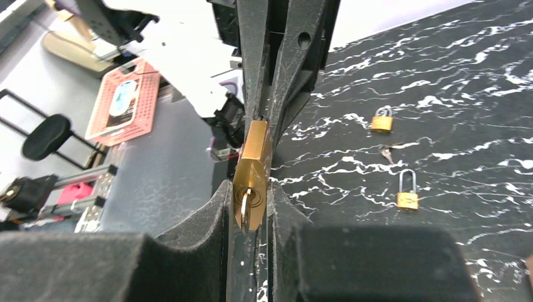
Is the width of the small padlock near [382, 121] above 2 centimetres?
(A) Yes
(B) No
A
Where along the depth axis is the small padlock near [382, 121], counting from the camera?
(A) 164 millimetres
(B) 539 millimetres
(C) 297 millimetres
B
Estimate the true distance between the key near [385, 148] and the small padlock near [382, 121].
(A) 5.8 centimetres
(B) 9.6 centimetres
A
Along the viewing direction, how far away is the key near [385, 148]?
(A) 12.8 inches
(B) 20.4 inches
B
